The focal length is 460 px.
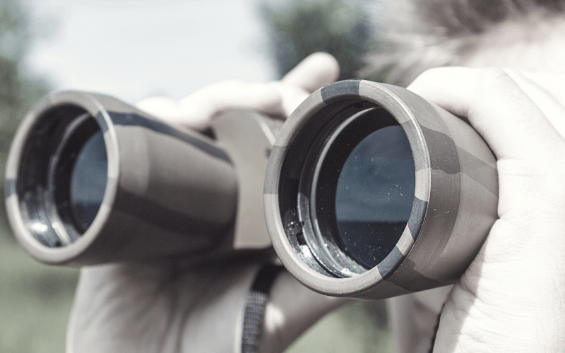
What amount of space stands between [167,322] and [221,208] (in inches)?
11.1

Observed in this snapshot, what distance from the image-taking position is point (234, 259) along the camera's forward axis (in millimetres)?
781

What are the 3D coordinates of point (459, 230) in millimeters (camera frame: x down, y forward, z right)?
(44, 370, 143)

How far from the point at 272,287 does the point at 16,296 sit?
4.13m

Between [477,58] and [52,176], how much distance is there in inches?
26.7

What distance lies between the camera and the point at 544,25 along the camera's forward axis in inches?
27.4

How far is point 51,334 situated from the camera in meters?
3.32

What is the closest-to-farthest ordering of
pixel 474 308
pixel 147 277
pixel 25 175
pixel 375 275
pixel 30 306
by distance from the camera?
pixel 375 275 < pixel 474 308 < pixel 25 175 < pixel 147 277 < pixel 30 306

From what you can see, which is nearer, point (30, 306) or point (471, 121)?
point (471, 121)

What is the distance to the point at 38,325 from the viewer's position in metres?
3.47

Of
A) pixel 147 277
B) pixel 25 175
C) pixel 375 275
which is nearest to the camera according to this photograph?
pixel 375 275

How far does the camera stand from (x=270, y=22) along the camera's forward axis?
21.7 feet

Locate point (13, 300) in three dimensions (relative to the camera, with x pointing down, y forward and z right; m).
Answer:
(1.06, 3.93, -2.31)

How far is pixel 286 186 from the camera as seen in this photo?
1.50ft

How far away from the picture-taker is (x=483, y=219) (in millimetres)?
396

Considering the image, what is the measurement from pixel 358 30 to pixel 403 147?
17.5 ft

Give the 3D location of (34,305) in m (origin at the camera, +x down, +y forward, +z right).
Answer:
(1.11, 3.94, -2.14)

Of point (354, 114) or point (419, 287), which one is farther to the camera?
point (354, 114)

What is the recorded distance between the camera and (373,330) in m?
3.82

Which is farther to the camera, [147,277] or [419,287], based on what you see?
[147,277]

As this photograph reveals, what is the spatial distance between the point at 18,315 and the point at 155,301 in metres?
3.44

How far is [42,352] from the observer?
3057 millimetres

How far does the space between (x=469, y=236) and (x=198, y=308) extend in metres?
0.55
